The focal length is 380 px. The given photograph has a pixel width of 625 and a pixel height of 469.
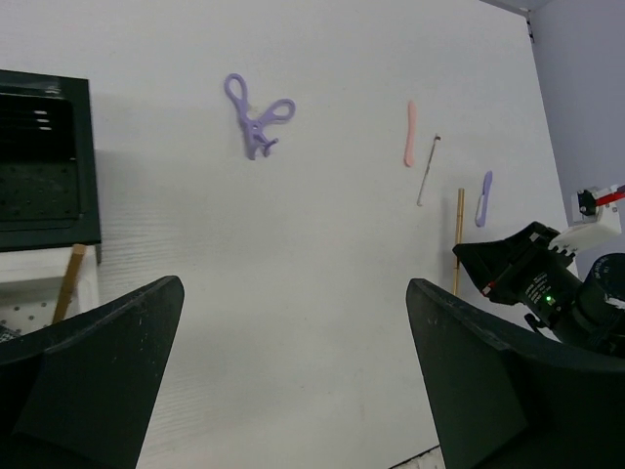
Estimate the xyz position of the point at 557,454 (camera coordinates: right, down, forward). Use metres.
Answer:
(0.043, 0.037, 0.065)

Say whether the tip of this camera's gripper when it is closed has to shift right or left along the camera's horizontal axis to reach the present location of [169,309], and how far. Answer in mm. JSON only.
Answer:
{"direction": "left", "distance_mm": 44}

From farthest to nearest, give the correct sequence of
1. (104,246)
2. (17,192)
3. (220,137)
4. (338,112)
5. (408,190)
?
(408,190)
(338,112)
(220,137)
(104,246)
(17,192)

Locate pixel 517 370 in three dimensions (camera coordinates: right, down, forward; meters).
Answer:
(0.040, 0.025, 0.072)

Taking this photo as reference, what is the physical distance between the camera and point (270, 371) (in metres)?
0.398

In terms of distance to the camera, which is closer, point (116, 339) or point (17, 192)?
point (116, 339)

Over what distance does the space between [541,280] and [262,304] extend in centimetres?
29.1

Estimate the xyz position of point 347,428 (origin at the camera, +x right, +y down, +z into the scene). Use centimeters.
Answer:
(4.4, 21.3, 43.0)

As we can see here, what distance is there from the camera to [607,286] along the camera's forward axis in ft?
1.008

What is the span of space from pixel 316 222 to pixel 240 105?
157mm

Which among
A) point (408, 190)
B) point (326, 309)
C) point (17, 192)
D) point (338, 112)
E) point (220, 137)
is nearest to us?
point (17, 192)

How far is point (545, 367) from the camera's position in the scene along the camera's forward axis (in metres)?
0.063

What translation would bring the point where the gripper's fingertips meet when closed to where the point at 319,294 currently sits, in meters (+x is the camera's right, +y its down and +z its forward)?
(0.018, 0.045, 0.290)

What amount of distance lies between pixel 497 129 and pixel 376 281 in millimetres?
380

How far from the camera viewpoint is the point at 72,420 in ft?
0.268

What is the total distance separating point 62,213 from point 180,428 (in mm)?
216

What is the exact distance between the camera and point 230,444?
369mm

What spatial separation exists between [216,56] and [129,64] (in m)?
0.093

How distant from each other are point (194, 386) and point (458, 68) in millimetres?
611

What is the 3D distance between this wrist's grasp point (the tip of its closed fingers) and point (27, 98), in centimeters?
20.3

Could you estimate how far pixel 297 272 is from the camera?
0.430m

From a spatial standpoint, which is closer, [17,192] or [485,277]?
[17,192]

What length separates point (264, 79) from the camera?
1.462ft

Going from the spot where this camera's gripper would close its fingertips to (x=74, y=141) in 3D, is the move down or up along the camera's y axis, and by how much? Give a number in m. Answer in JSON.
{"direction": "up", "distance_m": 0.078}

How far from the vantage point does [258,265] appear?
41.0cm

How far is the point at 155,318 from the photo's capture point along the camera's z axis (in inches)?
4.90
